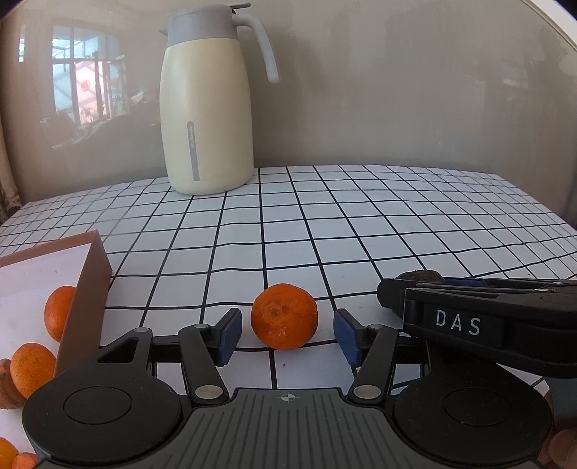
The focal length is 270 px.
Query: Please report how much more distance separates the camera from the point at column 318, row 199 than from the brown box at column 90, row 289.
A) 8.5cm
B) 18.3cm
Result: B
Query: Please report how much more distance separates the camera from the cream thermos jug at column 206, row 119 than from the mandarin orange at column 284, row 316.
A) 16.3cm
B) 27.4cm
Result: A
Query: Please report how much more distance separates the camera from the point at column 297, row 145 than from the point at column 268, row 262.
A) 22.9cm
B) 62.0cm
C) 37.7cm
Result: A
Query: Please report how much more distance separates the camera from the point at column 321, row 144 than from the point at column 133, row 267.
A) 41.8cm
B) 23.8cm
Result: B
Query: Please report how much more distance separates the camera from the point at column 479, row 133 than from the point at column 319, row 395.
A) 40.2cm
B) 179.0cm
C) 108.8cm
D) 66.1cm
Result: A
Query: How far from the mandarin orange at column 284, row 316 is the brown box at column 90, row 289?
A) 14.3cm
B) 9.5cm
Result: A
